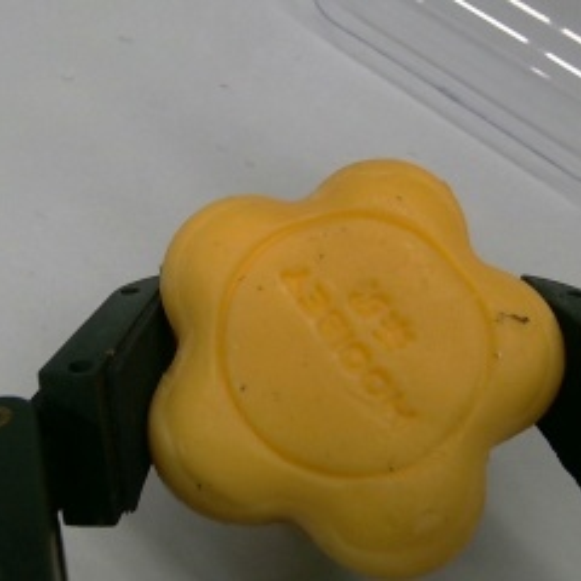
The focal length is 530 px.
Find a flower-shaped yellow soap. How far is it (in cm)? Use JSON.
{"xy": [369, 361], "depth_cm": 6.7}
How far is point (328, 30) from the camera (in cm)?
17.1
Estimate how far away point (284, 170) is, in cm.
15.1
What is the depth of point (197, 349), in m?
0.070
